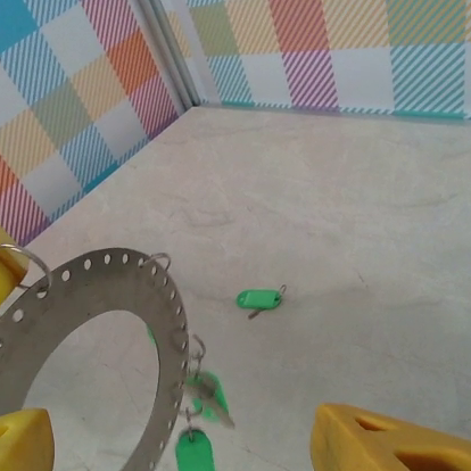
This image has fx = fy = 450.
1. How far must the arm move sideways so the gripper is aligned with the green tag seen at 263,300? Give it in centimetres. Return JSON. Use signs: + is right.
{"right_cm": 8.7}
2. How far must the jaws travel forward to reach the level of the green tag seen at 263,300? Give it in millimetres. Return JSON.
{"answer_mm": 319}
